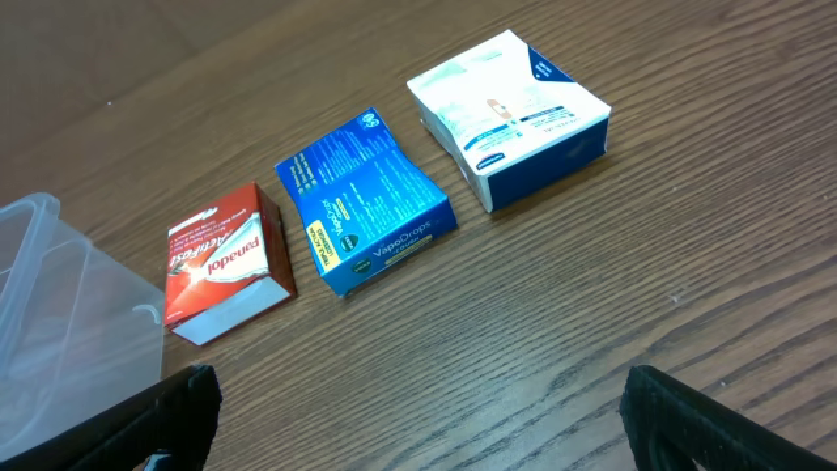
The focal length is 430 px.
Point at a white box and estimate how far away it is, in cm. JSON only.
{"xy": [510, 115], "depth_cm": 23.7}
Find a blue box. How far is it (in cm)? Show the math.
Location: (368, 200)
Opposite edges: (306, 233), (415, 165)
Size in the image = sqrt((415 - 306)^2 + (233 - 165)^2) = 128 px
Real size: about 7.5 cm
Distance = focal length * real size / size in the image = 430 * 7.5 / 128 = 25.2 cm
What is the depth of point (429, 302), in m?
0.232
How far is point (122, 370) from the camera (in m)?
0.234
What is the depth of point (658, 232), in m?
0.214
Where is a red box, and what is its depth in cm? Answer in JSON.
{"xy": [224, 263], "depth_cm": 25.5}
